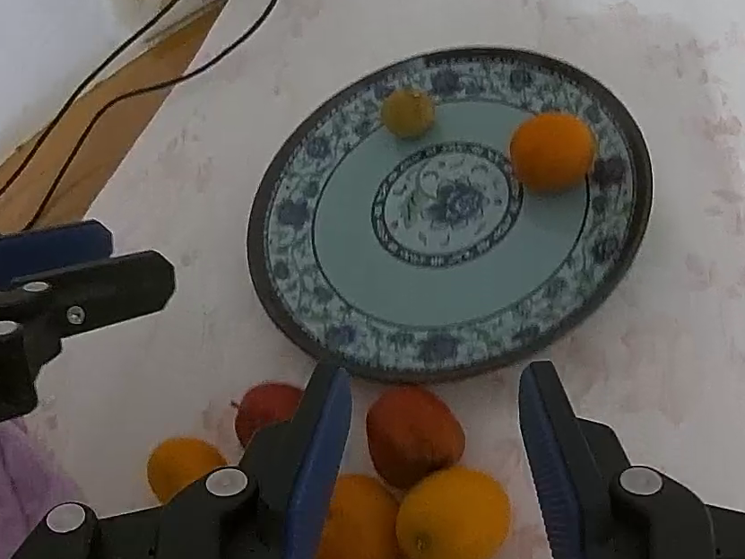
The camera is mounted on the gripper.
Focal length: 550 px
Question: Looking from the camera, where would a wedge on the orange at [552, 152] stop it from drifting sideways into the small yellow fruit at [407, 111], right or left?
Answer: left

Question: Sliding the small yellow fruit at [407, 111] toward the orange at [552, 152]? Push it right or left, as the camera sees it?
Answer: right

